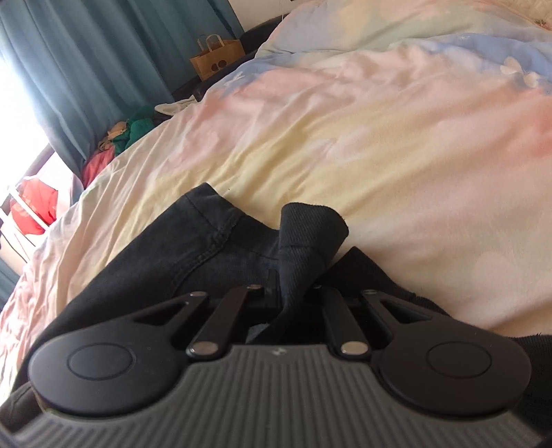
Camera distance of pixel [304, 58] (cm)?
49.6 centimetres
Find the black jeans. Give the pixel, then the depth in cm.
[179, 251], 21.7 centimetres
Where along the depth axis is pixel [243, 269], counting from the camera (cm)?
17.2 centimetres
